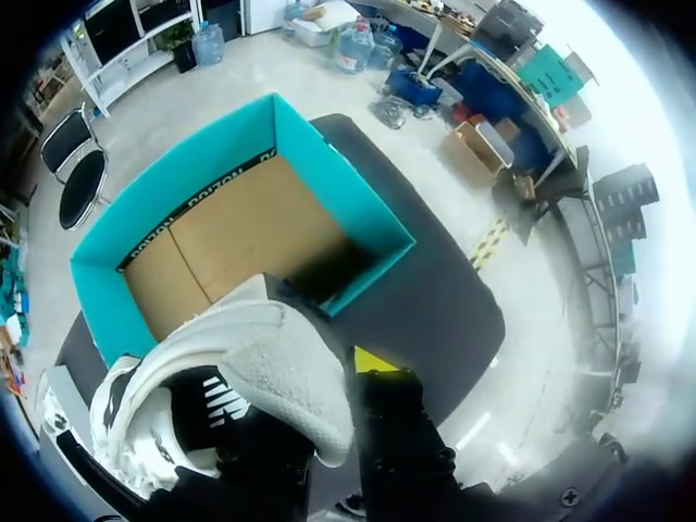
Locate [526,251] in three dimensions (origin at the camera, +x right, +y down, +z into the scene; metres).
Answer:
(1.622, -0.105, 1.519)

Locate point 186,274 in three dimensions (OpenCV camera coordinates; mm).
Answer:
(-264, 18, 329)

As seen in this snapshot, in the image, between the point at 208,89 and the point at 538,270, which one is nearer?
the point at 208,89

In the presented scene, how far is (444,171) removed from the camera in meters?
1.427

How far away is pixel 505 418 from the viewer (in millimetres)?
1271

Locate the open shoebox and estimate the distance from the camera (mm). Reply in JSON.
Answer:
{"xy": [327, 185], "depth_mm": 330}

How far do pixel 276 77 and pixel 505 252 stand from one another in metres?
2.239

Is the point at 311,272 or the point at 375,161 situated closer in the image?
the point at 311,272

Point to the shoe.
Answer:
[251, 381]

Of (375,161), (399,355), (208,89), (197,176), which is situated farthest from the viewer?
(208,89)

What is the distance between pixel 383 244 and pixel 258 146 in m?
0.265

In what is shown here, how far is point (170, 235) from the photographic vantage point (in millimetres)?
329

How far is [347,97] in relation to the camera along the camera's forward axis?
1.380 metres

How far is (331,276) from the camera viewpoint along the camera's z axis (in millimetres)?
378

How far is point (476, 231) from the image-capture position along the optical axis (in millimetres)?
1406

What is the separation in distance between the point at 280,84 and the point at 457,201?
1.569 meters

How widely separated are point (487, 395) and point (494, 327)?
54.96 inches

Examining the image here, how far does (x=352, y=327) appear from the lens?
14.90 inches

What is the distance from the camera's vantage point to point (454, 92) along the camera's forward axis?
1.458 metres

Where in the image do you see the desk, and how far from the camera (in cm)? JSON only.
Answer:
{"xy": [435, 306], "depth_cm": 41.6}
